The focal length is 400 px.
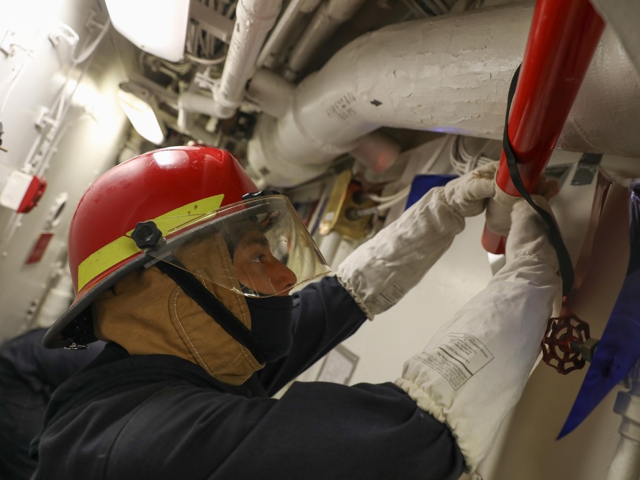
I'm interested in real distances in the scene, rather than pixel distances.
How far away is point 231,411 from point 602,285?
68cm

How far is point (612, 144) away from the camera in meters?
0.63

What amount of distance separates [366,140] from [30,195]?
130 centimetres

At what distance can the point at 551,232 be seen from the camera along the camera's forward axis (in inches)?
28.0

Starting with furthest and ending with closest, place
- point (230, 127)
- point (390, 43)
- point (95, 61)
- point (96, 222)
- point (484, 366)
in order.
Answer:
1. point (230, 127)
2. point (95, 61)
3. point (390, 43)
4. point (96, 222)
5. point (484, 366)

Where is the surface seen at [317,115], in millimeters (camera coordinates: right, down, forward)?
(-6, -450, 1442)

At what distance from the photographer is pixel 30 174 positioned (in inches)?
60.2

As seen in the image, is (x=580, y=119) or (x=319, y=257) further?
(x=319, y=257)

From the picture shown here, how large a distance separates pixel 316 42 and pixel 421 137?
0.59 metres

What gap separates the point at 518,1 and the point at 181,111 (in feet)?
6.30

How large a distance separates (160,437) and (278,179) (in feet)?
6.02

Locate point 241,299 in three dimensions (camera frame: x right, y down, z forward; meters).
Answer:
(-0.17, 0.13, 0.87)

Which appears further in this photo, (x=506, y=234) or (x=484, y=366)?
(x=506, y=234)

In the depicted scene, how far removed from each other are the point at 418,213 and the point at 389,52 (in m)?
0.43

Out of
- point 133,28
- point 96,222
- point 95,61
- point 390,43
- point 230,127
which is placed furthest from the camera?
point 230,127

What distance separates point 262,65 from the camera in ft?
5.65

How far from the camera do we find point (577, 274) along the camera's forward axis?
30.5 inches

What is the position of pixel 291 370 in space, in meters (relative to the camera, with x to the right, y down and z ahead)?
(-0.08, 0.37, 1.15)

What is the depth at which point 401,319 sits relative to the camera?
1339 mm

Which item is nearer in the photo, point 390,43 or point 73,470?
point 73,470

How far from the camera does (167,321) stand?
80cm

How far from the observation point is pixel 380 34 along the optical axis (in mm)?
1112

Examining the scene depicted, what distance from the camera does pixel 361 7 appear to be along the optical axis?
1.41 metres
